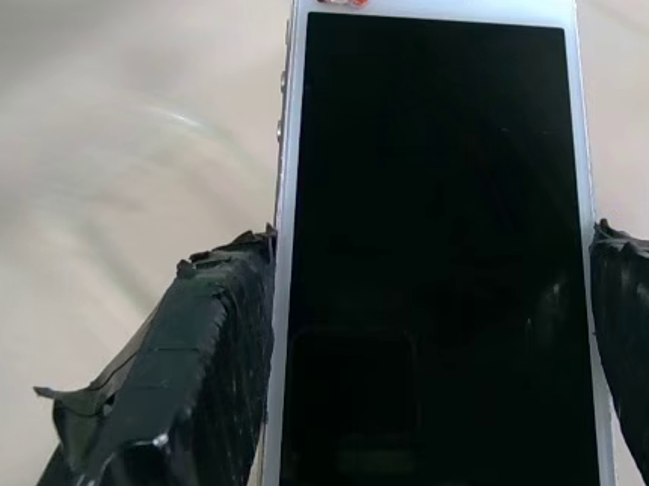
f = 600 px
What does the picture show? The picture shows a white smartphone with a black screen between two black-taped gripper fingers, over a pale surface.
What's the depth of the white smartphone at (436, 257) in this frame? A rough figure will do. 10 centimetres
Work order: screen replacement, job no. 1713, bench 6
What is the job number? Job no. 1713
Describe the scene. A white smartphone with a dark, blank screen is held between two gripper fingers wrapped in worn black tape. A small red and clear object shows at the top edge of the phone. The background is a pale, blurry surface with a faint glare.
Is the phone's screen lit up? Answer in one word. No
